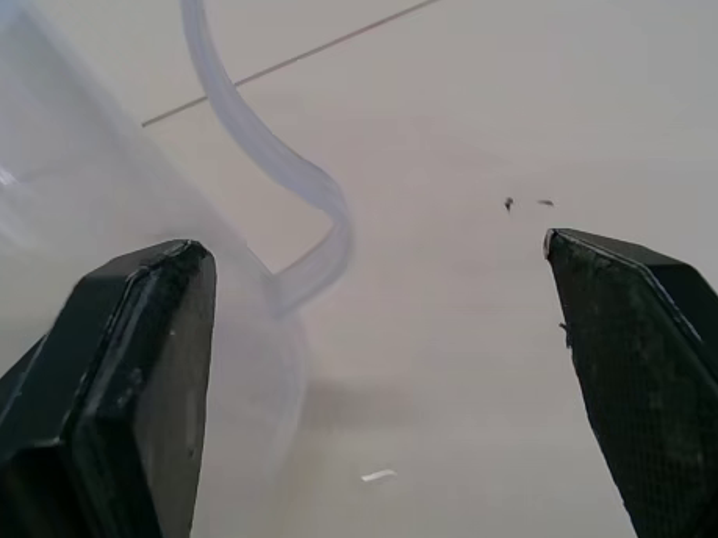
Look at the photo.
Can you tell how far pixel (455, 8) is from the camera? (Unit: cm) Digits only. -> 25.4
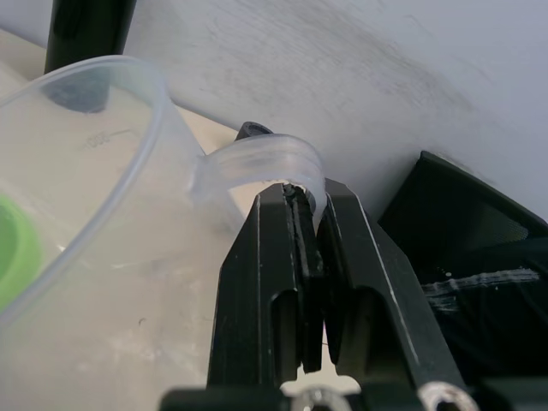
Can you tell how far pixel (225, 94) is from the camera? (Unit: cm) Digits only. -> 59.7
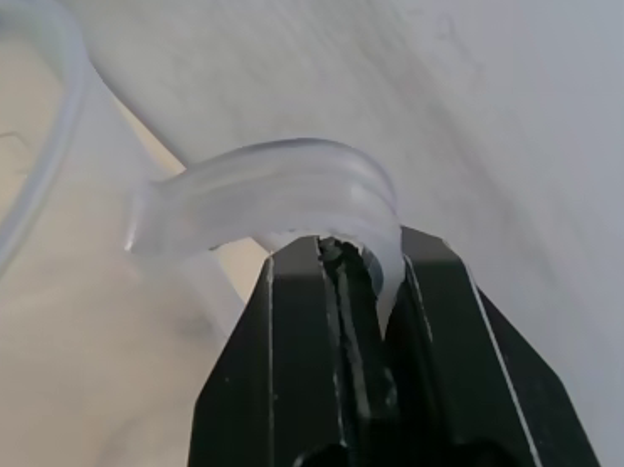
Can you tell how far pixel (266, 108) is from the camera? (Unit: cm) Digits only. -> 64.8
